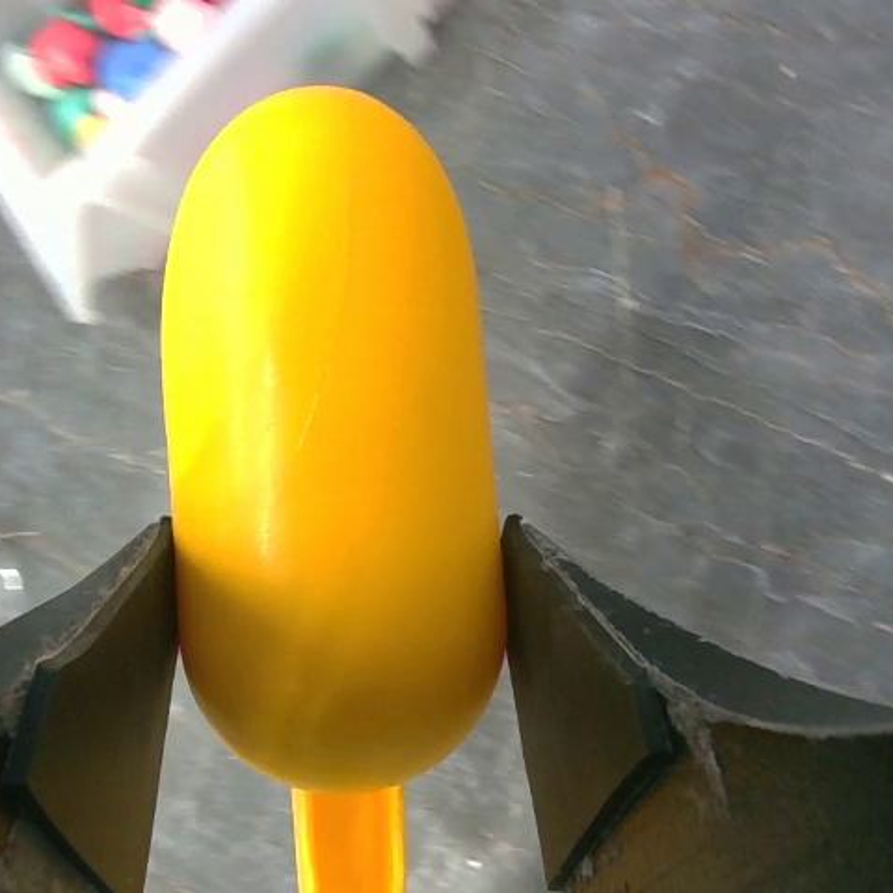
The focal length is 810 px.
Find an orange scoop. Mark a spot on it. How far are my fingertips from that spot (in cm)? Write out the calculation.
Where the fingertips would meet: pixel (346, 539), depth ≈ 15.0 cm
Orange scoop: pixel (333, 428), depth ≈ 11.8 cm
Forward = object depth - fingertip depth = 11.8 - 15.0 = -3.2 cm
Right of the fingertips ≈ -0.2 cm
Down from the fingertips ≈ -2.0 cm
Straight-line distance = √(forward² + right² + down²) = √((-3.2)² + (-0.2)² + (-2.0)²) = 3.8 cm
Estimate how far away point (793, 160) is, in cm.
23.4
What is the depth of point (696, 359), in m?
0.242
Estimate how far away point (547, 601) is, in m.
0.110
